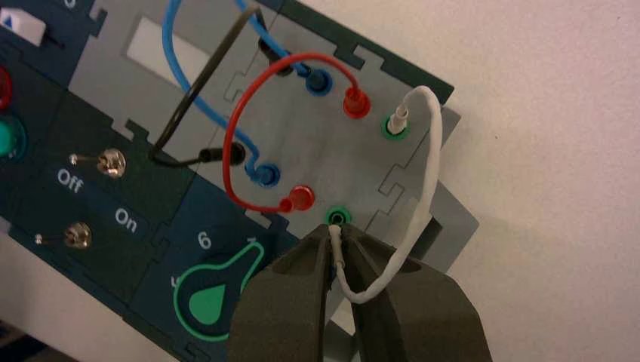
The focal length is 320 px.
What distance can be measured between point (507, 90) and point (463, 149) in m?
0.050

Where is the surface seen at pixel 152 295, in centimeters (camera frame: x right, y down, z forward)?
(-9.8, 6.8, 19.3)

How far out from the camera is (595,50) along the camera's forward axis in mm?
212

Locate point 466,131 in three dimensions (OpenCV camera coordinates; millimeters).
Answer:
(110, -38, 234)

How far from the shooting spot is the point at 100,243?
0.643 feet

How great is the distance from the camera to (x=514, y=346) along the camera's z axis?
245mm

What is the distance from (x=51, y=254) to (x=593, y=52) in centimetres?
37.9

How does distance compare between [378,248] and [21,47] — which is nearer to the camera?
[378,248]

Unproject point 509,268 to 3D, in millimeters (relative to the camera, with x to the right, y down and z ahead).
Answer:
(146, 65, 239)

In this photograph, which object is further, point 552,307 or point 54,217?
point 552,307

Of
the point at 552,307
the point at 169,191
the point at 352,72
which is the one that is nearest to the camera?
the point at 352,72

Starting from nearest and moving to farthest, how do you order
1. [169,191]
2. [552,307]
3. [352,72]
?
[352,72]
[169,191]
[552,307]

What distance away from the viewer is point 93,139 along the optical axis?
188 mm

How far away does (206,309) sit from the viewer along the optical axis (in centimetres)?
16.4

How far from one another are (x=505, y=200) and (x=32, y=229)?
0.322m

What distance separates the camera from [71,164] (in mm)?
193

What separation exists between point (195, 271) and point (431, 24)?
0.225 meters

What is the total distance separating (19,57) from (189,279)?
0.557 feet

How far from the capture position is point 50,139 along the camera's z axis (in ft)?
0.635

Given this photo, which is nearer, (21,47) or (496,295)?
(21,47)

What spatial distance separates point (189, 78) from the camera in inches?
6.84

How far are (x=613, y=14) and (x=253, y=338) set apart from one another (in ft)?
0.943

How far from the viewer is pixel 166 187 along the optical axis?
0.183 metres
